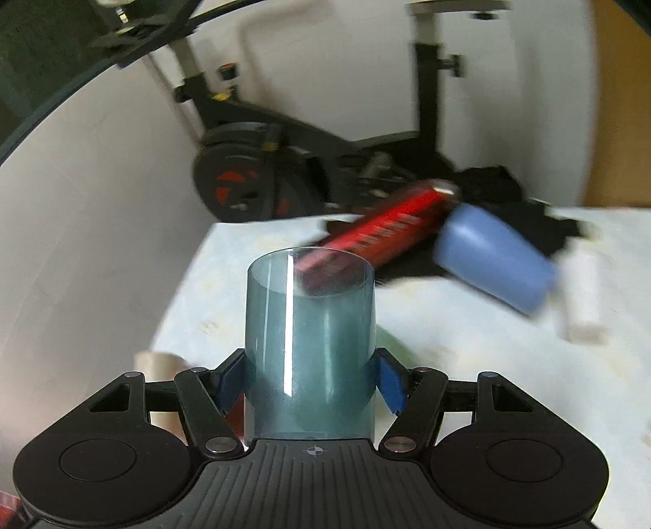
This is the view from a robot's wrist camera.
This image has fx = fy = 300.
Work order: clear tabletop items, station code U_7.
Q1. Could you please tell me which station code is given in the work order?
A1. The station code given in the work order is U_7.

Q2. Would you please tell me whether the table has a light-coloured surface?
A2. Yes, the table's surface is a whitish colour.

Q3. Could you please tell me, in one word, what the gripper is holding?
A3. Cup

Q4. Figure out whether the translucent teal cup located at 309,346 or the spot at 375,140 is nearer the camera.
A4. translucent teal cup located at 309,346

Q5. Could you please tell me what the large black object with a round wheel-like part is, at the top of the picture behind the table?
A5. It looks like an exercise bike.

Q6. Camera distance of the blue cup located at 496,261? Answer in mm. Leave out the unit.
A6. 229

